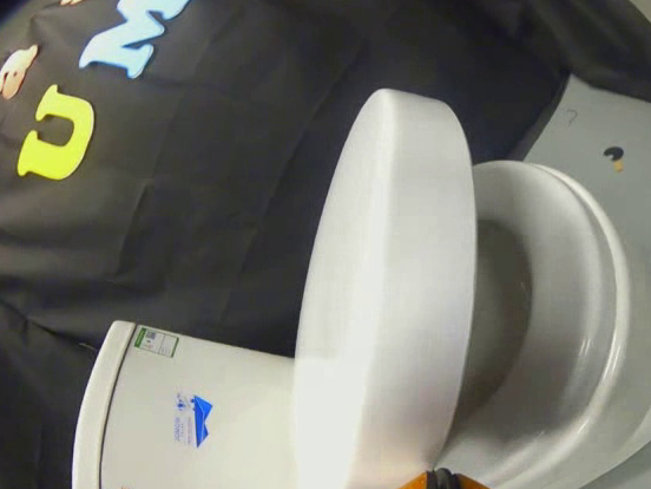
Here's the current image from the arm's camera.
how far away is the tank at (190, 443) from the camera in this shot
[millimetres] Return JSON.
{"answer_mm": 404}
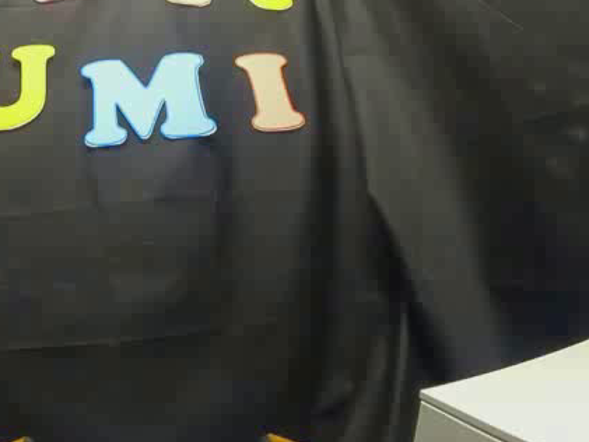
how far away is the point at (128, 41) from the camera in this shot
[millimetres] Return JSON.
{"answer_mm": 1223}
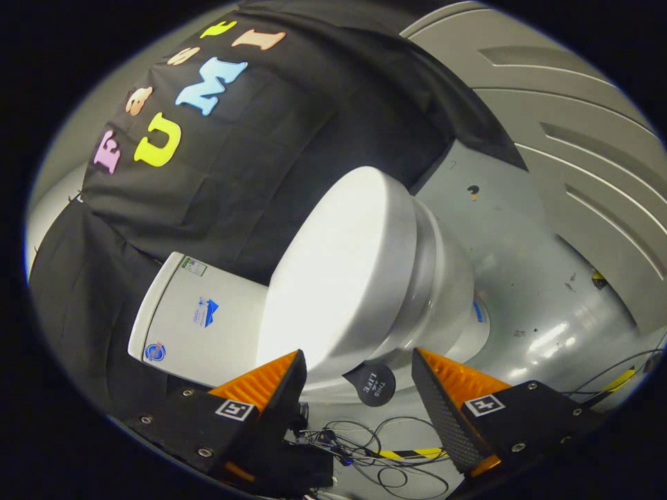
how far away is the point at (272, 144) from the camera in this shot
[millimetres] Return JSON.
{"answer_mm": 865}
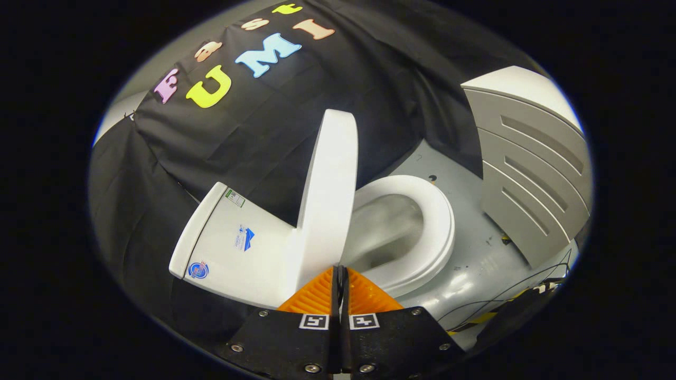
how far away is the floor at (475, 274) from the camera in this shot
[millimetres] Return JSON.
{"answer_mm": 413}
